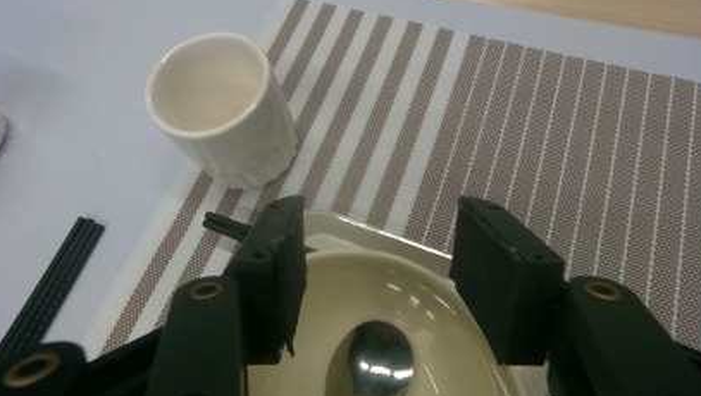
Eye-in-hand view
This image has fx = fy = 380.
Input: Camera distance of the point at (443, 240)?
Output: 212 mm from the camera.
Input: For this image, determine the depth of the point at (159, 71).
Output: Maybe 188 mm.
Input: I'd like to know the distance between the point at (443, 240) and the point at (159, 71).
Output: I get 175 mm.
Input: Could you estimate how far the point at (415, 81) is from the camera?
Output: Looks like 252 mm.
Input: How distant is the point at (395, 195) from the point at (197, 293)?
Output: It comes to 167 mm.
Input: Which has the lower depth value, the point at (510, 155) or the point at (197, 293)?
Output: The point at (197, 293) is nearer.
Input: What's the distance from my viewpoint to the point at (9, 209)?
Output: 246 mm from the camera.
